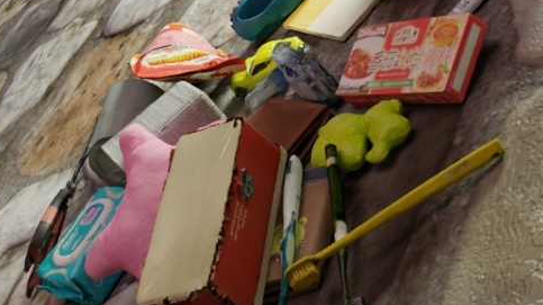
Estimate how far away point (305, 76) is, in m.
1.01
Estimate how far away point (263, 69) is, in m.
1.13
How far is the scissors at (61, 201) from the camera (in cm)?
116.2
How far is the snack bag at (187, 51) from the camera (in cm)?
120.0
